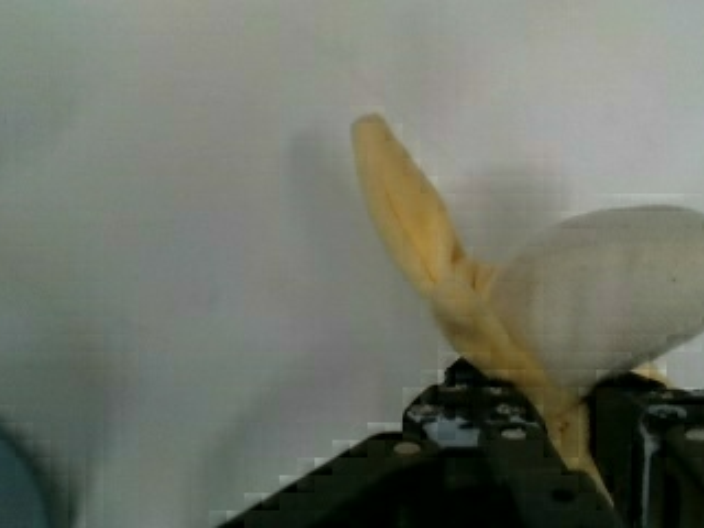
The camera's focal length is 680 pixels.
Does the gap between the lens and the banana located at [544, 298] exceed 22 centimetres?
no
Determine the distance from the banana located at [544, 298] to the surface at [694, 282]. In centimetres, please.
3.2 centimetres
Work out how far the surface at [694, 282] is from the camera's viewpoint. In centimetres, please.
14.5 centimetres
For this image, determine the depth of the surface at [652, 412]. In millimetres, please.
126 millimetres
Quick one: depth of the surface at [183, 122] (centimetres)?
20.4 centimetres
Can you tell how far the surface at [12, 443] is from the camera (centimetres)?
20.5 centimetres
